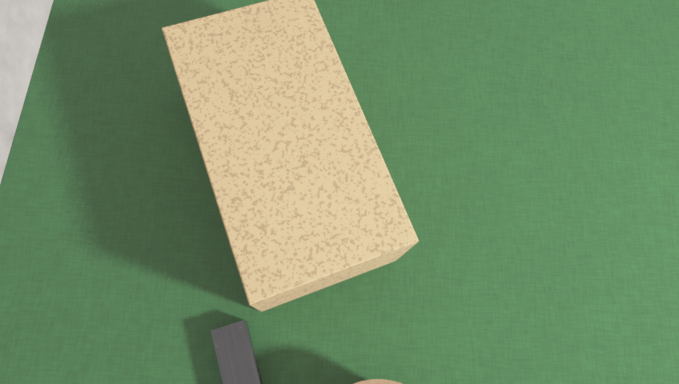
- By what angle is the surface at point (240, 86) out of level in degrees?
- ~0°
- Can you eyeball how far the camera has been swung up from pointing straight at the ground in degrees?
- ~18°
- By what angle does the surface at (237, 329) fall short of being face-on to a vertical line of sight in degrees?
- ~0°
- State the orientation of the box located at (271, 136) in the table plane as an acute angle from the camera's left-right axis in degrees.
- ~69°
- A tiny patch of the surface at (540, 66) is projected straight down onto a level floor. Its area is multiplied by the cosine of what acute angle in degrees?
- ~0°
